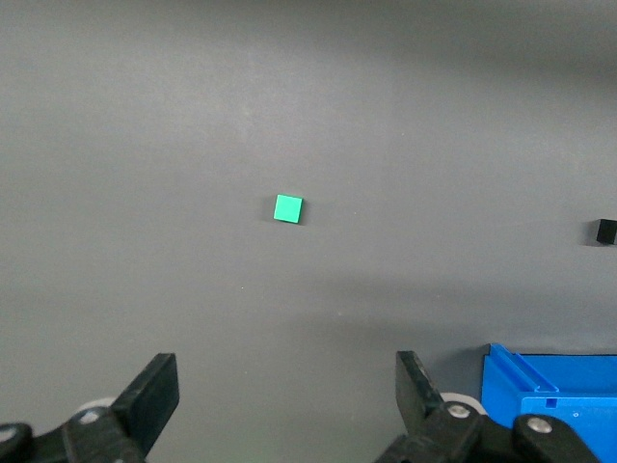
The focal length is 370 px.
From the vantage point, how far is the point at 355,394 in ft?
2.003

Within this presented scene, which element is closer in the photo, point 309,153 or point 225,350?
point 309,153

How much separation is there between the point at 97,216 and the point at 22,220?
120 mm

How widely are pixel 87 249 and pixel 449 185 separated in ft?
1.875

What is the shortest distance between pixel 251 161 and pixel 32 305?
0.426m

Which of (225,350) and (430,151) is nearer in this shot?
(430,151)

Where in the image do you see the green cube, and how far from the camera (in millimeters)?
(288, 208), 548 millimeters

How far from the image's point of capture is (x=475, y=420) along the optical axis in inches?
4.00

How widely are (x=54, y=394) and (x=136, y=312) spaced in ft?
0.682

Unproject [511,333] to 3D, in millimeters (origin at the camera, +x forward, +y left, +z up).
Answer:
(591, -319, -155)

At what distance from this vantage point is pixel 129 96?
21.79 inches

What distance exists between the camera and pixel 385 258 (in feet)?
1.902

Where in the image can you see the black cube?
(605,230)

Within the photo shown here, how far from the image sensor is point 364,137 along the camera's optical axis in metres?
0.557

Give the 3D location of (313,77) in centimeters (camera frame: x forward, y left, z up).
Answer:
(54.6, -0.3, 23.2)

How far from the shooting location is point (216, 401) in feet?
2.022

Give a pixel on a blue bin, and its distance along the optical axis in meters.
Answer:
(540,386), 0.465 meters

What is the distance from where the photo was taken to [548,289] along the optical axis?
1.908 feet

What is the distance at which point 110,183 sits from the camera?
57.1 centimetres
